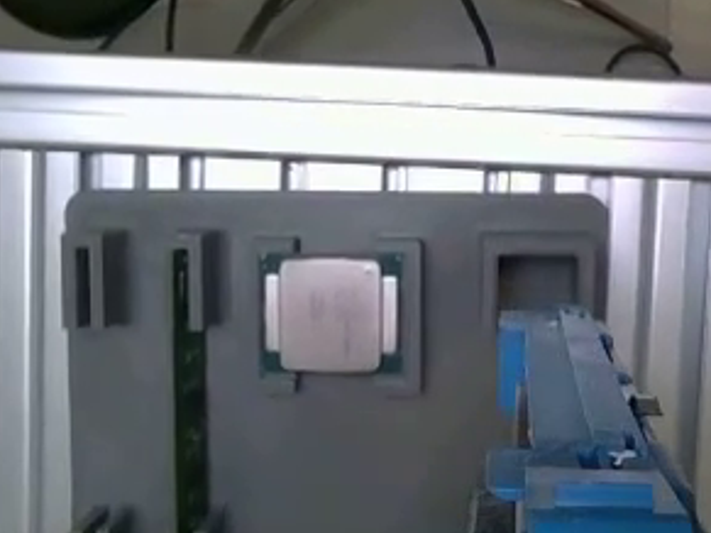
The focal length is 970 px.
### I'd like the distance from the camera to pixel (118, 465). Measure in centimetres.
38.0cm

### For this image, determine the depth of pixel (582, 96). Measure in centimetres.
37.2cm

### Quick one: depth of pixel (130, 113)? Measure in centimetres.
39.1cm

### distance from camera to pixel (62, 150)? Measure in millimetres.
395mm

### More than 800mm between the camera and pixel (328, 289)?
No

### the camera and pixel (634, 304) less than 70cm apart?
Yes

